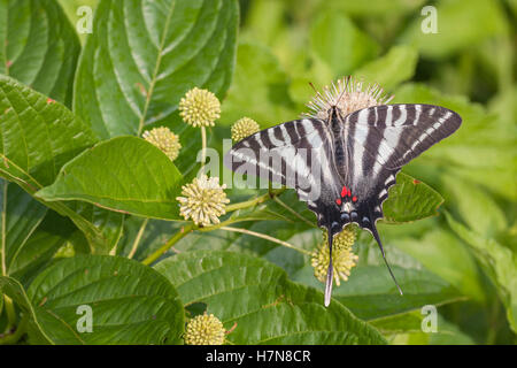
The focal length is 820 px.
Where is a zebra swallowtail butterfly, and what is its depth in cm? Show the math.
Location: (345, 154)
Edges: (234, 170), (460, 117)
Size in pixels = sqrt((460 - 234)^2 + (170 - 117)^2) = 232 px
True size: about 6.8 cm
Distance from the camera = focal length * true size / size in pixels = 820 * 6.8 / 232 = 24.0 cm
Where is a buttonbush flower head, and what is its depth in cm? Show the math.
Location: (346, 98)
Edges: (307, 105), (392, 96)
Size in pixels = sqrt((392 - 307)^2 + (105 - 96)^2) = 85 px
True size: about 2.5 cm
Distance from the camera = focal length * true size / size in pixels = 820 * 2.5 / 85 = 24.1 cm
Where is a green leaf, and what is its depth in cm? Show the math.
Location: (262, 301)
Edges: (156, 265), (382, 343)
Size in pixels = sqrt((382 - 156)^2 + (343 - 265)^2) = 239 px
True size: about 6.6 cm
Distance from the camera = focal length * true size / size in pixels = 820 * 6.6 / 239 = 22.6 cm
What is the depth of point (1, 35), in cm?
24.9
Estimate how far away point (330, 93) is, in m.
0.24
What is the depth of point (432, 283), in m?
0.26
